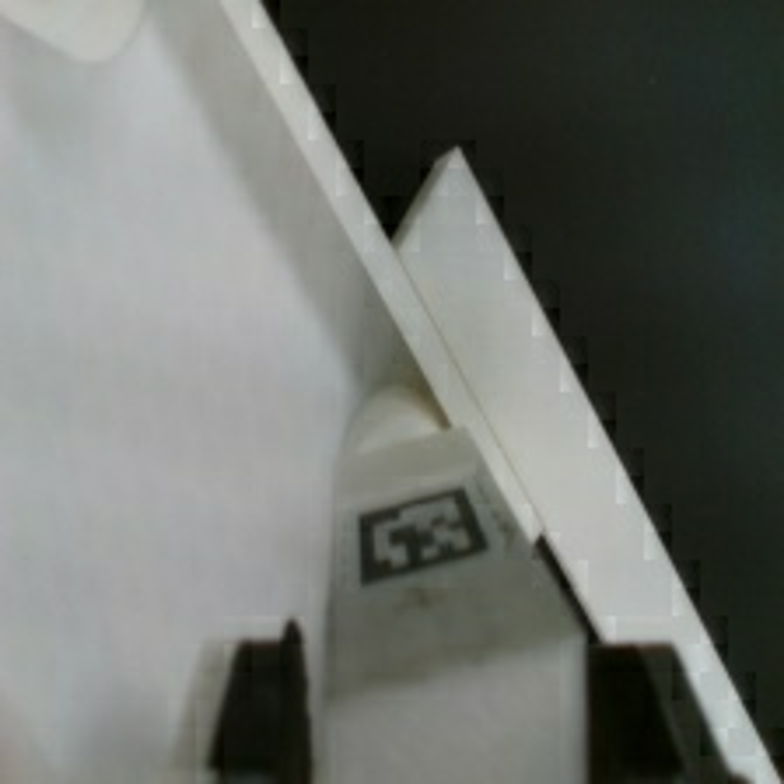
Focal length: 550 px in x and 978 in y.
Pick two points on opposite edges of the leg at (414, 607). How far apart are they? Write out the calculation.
True span ≈ 2.9 cm
Edges: (330, 607), (565, 607)
Span in pixels = 565 - 330 = 235 px
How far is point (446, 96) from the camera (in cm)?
15.7
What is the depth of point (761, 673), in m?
0.184
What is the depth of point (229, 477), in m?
0.158
